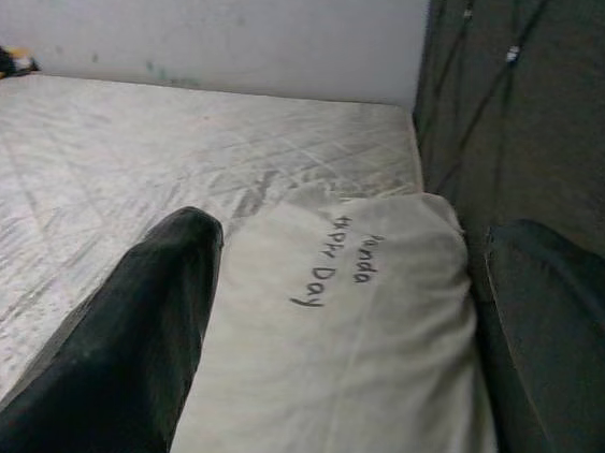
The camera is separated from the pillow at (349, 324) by 37.7 cm.
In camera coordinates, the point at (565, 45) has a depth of 33.4 cm.
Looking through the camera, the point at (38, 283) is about 65.5 cm away.
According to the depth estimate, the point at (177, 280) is 7.4 cm from the camera.
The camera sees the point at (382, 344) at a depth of 36.3 cm.
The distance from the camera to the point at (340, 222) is 51.2 cm.
